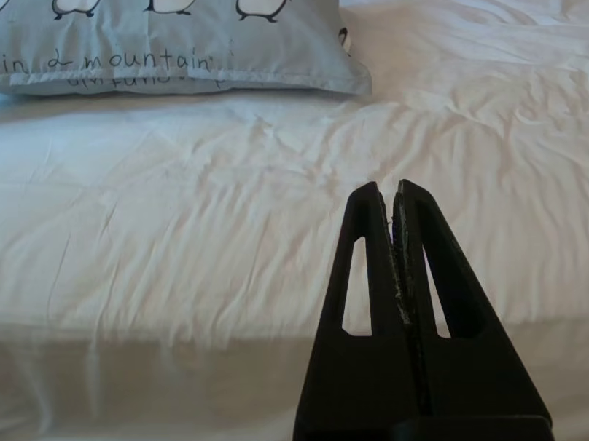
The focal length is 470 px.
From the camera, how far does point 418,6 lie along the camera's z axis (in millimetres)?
886

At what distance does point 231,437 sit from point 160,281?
0.208m

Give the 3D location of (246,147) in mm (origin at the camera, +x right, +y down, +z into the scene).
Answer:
(-55, -88, 582)

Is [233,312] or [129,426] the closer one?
[233,312]

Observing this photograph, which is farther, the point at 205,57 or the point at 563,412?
the point at 205,57

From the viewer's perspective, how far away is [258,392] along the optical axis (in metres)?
0.491

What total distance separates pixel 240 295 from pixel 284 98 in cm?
31.8

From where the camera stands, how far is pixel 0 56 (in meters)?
0.632

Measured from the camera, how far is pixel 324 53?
60.7 centimetres

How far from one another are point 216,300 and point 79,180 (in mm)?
232

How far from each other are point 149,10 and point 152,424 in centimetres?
50.2

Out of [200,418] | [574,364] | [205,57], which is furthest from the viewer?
[205,57]

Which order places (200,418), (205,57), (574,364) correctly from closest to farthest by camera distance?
1. (574,364)
2. (200,418)
3. (205,57)

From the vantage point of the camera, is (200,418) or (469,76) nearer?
(200,418)

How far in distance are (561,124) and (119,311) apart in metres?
0.552

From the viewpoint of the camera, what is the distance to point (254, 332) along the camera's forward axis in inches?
17.34

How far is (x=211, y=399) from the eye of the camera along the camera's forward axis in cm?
50.5

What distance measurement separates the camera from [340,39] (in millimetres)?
665

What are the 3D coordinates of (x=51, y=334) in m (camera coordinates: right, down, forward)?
(-0.223, 0.106, 0.471)

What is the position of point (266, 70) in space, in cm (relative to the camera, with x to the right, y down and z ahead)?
(-3.4, -19.5, 61.8)

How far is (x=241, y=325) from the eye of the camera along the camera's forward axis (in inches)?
17.42

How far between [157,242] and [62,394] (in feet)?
0.656

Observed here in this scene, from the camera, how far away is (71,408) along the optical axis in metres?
0.550
